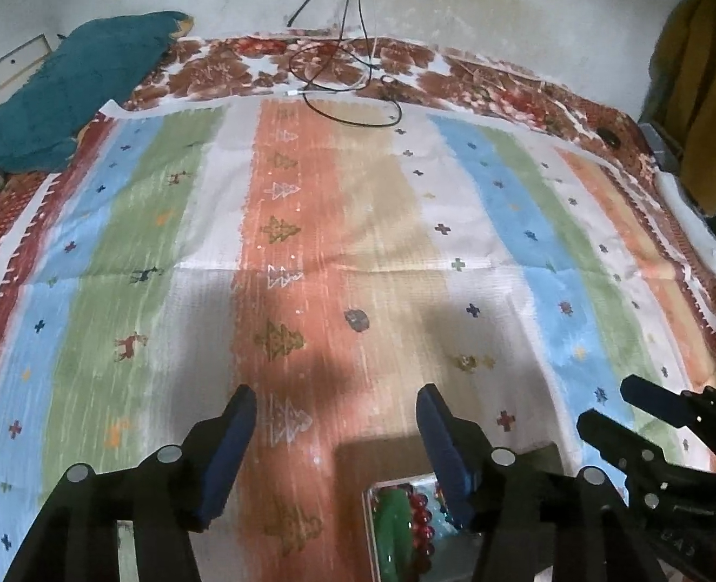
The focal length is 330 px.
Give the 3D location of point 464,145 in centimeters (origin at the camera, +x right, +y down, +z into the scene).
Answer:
(19.4, -26.3, 53.8)

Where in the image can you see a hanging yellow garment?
[709, 88]

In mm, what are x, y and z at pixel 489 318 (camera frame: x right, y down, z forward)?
(135, 27, 321)

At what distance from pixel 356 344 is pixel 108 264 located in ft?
0.905

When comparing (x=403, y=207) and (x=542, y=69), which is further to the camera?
(x=542, y=69)

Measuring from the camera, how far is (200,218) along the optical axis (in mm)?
336

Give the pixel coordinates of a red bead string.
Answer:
(420, 526)

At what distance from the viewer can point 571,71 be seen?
2.530 feet

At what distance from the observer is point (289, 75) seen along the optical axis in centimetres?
59.5

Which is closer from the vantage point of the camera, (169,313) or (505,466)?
(505,466)

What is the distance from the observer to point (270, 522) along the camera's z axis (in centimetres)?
17.9

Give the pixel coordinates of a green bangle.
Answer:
(394, 532)

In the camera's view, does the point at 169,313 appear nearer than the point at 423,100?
Yes

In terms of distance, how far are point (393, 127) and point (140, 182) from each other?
410mm

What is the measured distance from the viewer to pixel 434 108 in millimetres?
617

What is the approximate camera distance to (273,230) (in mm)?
341

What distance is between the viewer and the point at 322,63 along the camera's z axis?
25.35 inches

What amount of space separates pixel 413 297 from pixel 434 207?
15.0cm

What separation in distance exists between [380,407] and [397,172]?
1.059 feet

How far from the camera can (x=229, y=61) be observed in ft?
1.981

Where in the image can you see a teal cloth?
[76, 98]
